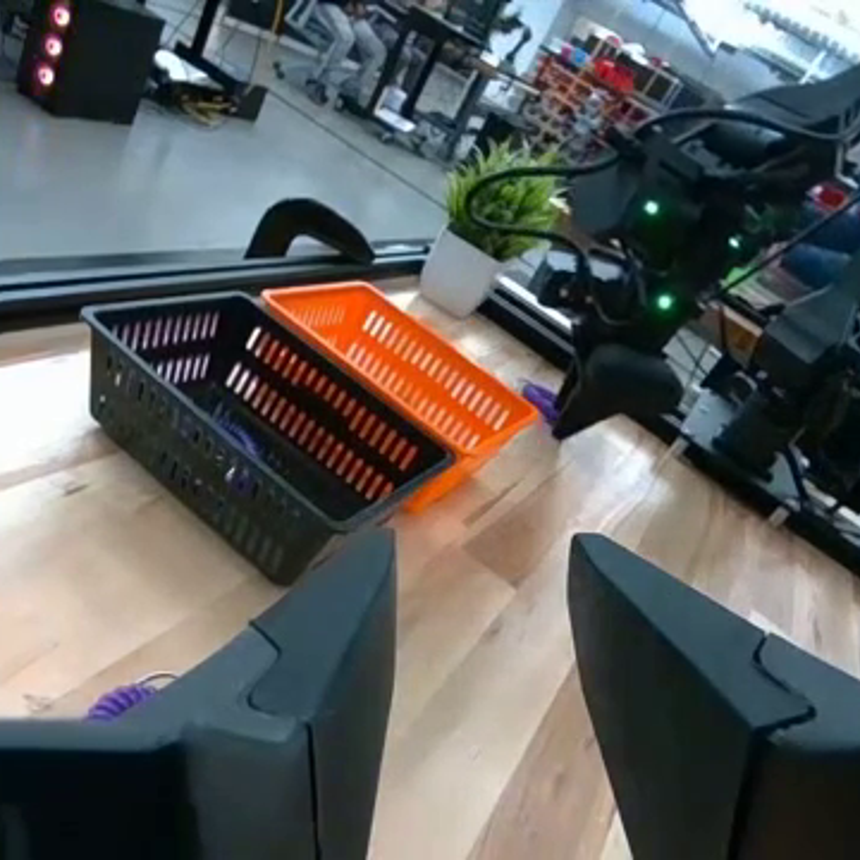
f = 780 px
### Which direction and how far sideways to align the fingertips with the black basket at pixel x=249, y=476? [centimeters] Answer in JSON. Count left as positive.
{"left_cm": 8.3}

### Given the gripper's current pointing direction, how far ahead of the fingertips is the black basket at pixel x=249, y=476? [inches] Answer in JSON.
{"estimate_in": 7.5}

